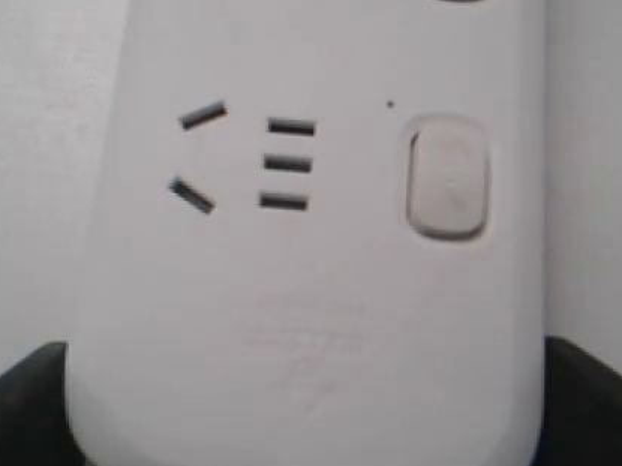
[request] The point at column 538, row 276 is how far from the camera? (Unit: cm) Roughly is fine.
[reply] 11 centimetres
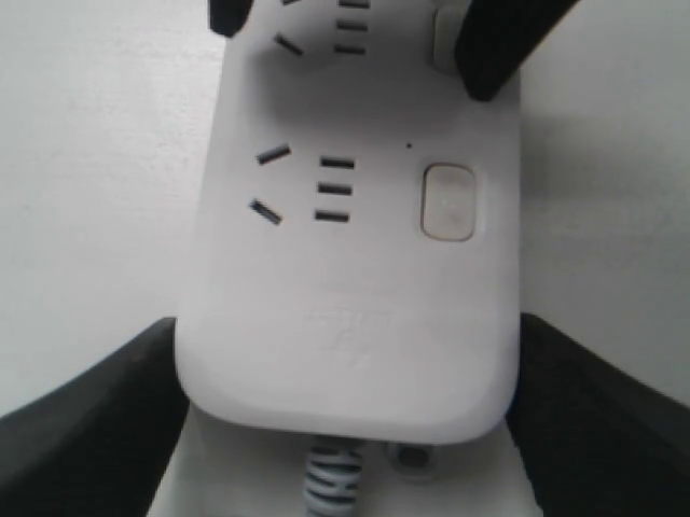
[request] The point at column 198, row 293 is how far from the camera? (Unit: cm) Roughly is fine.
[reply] 11 centimetres
